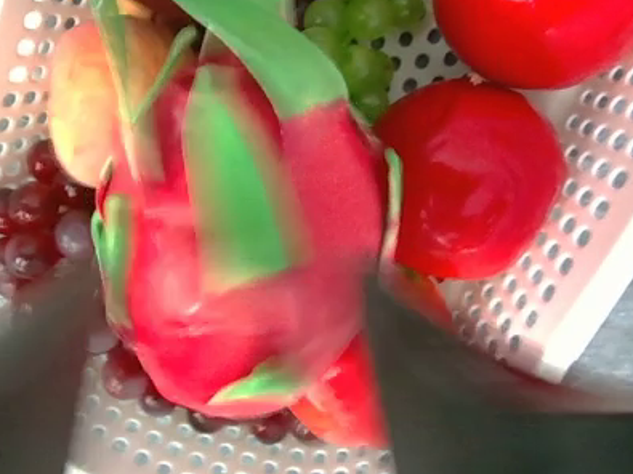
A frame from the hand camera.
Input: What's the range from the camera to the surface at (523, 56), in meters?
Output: 0.216
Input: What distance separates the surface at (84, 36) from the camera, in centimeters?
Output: 20.5
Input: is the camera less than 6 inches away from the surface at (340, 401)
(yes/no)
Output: No
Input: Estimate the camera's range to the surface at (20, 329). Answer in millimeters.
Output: 95
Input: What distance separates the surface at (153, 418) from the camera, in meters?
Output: 0.306
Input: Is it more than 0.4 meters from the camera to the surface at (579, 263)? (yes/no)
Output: No
